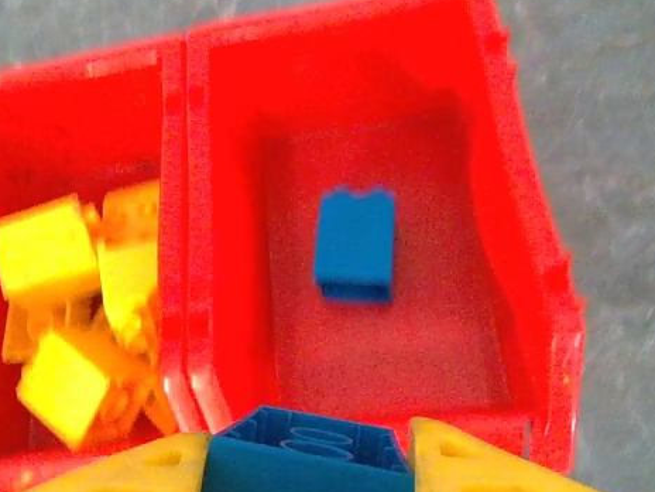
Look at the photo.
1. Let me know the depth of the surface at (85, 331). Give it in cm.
Estimated at 22.8 centimetres.
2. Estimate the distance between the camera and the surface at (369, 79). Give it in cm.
Estimated at 24.7 centimetres.
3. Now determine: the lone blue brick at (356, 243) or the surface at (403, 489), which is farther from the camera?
The lone blue brick at (356, 243) is more distant.
